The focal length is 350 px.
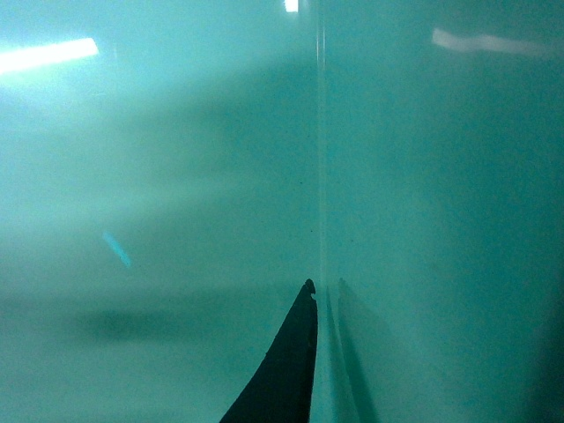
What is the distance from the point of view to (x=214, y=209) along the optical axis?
0.353 ft

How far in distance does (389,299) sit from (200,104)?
0.235ft

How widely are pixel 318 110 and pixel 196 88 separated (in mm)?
34

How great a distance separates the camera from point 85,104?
0.331 feet

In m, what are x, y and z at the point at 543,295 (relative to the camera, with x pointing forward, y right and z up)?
(0.066, 0.048, -0.015)

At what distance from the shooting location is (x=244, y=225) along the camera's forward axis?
10.7cm

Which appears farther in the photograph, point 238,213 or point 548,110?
point 238,213

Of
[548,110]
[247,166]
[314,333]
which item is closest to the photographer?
[548,110]

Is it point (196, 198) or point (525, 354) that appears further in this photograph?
point (196, 198)

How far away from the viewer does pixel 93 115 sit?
0.102m

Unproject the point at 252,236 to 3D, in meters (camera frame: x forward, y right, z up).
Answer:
(0.108, -0.011, -0.006)

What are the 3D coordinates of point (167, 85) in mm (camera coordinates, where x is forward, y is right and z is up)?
(97, -33, 37)

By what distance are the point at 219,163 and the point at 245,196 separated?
1.2cm

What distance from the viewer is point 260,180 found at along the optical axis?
10.3 centimetres

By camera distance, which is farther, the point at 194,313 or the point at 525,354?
the point at 194,313

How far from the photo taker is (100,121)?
0.102 metres

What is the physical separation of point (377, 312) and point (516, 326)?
0.028 metres

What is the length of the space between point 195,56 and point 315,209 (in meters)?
0.053

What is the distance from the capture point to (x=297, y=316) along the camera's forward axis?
8.4 centimetres

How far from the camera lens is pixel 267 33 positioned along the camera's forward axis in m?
0.090

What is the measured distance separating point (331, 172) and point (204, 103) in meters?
0.040

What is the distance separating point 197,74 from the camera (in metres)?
0.096

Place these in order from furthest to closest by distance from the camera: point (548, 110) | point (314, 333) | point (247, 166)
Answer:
point (247, 166), point (314, 333), point (548, 110)
